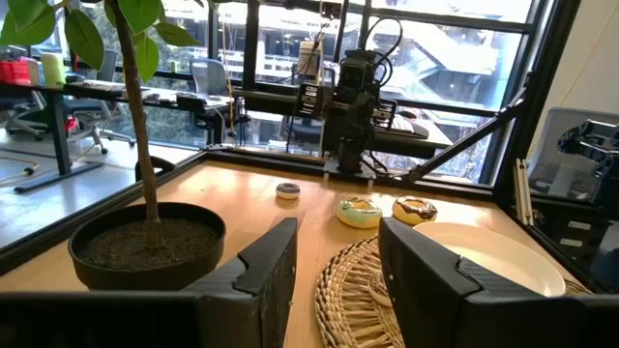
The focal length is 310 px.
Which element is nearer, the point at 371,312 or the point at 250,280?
the point at 250,280

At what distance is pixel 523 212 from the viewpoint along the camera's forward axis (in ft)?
2.110

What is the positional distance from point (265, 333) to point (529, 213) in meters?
0.740

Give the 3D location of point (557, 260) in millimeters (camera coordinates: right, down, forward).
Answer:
(420, 143, 527)

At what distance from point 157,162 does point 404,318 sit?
67.3 centimetres

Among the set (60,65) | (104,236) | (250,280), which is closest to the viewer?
(250,280)

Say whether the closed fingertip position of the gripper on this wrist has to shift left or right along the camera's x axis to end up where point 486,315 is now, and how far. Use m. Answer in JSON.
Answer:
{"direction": "right", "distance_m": 0.019}

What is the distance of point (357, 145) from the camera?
0.751 m

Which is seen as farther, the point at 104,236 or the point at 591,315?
the point at 104,236

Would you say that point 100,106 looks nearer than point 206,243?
No

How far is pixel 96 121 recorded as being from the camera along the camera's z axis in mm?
3966

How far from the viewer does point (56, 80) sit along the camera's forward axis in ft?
7.293

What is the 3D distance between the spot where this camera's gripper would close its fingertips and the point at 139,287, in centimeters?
18.8

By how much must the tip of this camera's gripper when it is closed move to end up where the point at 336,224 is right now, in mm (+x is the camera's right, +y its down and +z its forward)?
(32, 65, 439)

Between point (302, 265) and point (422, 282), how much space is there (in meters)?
0.367

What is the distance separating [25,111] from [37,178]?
6.298 ft

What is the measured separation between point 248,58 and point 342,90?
2.274 ft

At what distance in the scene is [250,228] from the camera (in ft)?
1.652

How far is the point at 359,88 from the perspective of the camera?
1.956ft

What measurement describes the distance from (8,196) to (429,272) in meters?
3.420

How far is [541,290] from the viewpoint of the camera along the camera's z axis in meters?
0.405

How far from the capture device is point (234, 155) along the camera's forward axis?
821 millimetres

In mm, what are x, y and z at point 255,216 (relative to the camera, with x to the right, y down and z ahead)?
(-98, 69, 550)

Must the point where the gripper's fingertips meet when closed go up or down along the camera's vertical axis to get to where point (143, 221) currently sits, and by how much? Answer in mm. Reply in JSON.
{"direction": "down", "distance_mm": 26}

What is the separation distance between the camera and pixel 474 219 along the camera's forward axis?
0.634 metres

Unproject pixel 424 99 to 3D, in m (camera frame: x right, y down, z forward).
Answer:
(1.082, -0.749, 3.002)

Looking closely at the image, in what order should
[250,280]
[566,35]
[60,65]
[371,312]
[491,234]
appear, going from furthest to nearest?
[60,65], [566,35], [491,234], [371,312], [250,280]
